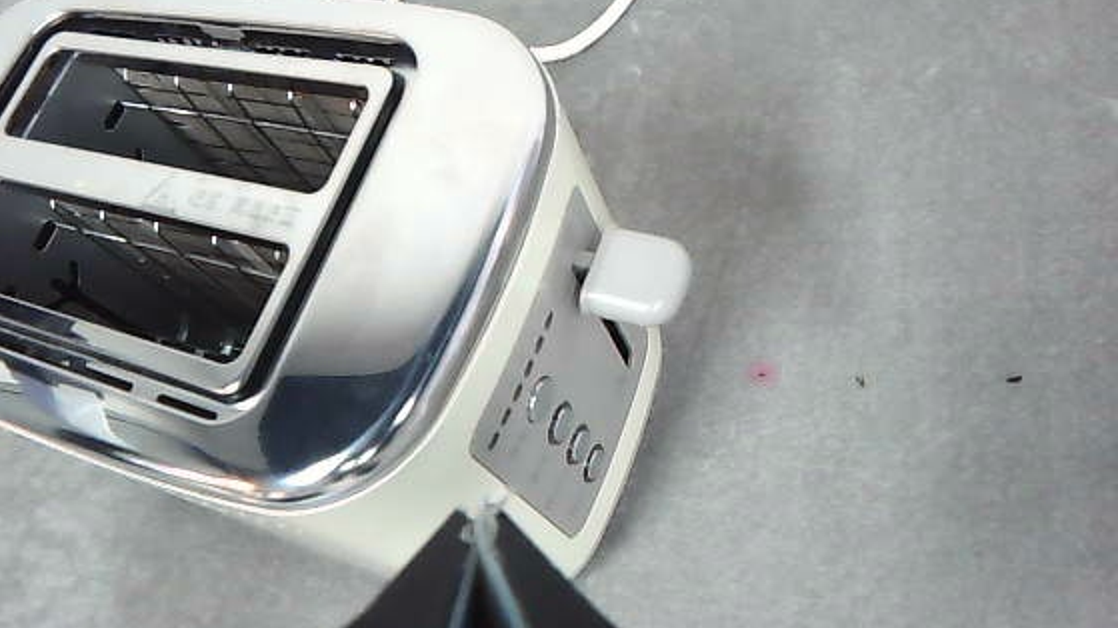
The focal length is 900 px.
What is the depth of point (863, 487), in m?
0.346
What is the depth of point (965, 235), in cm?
37.1
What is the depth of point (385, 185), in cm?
24.2
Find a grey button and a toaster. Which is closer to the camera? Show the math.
Grey button: pixel (595, 455), depth ~ 31.5 cm
Toaster: pixel (275, 255), depth ~ 25.2 cm
Depths: 25.2 < 31.5
Closer to the camera: toaster
